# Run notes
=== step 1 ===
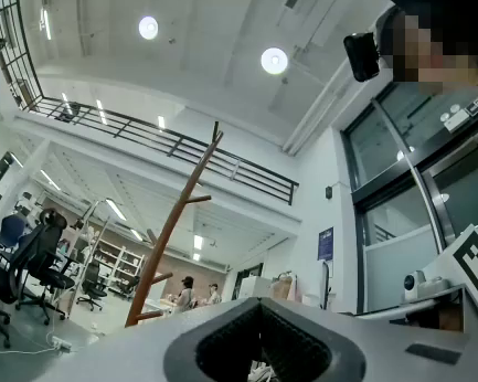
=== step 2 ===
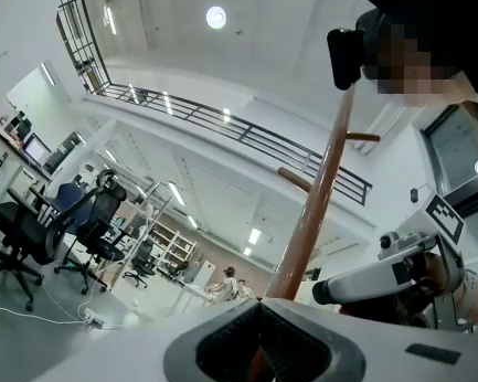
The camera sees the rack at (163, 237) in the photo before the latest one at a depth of 49cm.
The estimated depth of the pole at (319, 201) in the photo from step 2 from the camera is 21cm.
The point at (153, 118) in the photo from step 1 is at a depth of 371cm.
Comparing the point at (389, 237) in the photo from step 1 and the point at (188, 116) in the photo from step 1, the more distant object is the point at (188, 116) in the photo from step 1.
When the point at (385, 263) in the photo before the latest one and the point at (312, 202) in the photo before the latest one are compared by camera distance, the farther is the point at (312, 202) in the photo before the latest one.
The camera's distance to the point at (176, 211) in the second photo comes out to 551cm.
